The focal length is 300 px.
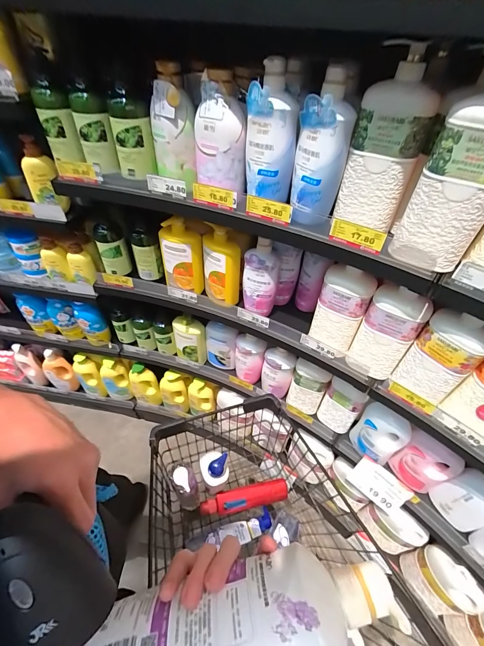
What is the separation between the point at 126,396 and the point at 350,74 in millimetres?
1304

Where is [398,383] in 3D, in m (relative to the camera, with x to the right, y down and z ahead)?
(0.339, 0.131, 0.640)

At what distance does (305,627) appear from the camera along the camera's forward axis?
0.192 meters

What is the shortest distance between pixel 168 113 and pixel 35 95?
27.6cm

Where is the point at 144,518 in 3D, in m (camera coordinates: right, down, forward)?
(-0.380, 0.760, 1.151)

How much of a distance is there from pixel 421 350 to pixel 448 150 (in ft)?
1.132

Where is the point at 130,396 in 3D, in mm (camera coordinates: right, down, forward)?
(-498, 327, 1319)

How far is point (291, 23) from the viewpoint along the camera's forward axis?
0.353 meters

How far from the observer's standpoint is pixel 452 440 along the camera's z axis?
1.991ft

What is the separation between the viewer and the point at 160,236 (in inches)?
29.74

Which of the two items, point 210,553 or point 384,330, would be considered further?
point 384,330

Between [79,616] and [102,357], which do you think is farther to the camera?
[102,357]

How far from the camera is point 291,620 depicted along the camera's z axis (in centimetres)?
19.6

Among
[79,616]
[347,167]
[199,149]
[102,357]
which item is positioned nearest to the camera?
[79,616]

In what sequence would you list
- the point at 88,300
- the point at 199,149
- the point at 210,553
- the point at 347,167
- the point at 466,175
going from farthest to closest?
1. the point at 88,300
2. the point at 199,149
3. the point at 347,167
4. the point at 466,175
5. the point at 210,553

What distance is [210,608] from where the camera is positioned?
21.0 centimetres

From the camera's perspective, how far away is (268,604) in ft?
0.673

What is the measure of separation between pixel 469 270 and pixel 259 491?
27.85 inches

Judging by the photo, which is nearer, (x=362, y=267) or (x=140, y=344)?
(x=362, y=267)

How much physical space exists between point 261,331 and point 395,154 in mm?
474

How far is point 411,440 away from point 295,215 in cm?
63.0

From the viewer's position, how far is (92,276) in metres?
0.888

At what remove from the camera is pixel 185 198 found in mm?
622
